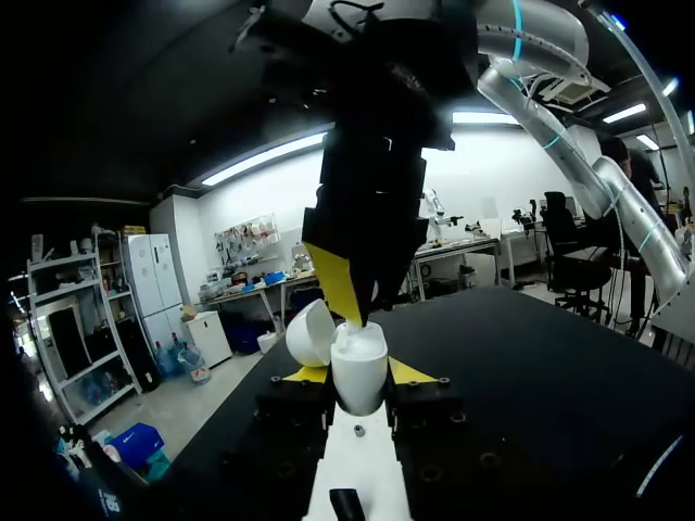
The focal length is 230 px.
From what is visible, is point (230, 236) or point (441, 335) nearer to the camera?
point (441, 335)

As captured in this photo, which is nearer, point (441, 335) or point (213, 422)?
point (213, 422)

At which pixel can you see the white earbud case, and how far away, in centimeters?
[358, 356], 8.8 centimeters

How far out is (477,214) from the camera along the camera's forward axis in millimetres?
2826

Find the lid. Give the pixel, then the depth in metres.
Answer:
(307, 332), 0.094 metres

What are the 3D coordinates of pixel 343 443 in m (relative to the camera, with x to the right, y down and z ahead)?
(-0.022, 0.189, 0.203)

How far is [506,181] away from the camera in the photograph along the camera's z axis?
2.766 metres

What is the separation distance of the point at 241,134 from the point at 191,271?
220.0cm

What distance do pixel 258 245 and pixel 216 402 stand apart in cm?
231.3

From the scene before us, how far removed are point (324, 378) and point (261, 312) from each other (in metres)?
3.271

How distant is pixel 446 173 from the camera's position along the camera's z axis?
284.7cm

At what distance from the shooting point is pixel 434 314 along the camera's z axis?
55.7 centimetres

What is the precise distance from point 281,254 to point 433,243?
2.096 meters

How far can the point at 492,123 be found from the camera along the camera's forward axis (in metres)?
2.635

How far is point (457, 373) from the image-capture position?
29.5 centimetres

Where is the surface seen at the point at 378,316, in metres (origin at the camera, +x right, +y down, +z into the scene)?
(0.042, 0.123, 0.646)

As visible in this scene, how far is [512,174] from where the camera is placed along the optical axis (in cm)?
274.9

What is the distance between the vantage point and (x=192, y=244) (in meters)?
2.951

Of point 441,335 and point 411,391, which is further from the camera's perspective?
point 441,335
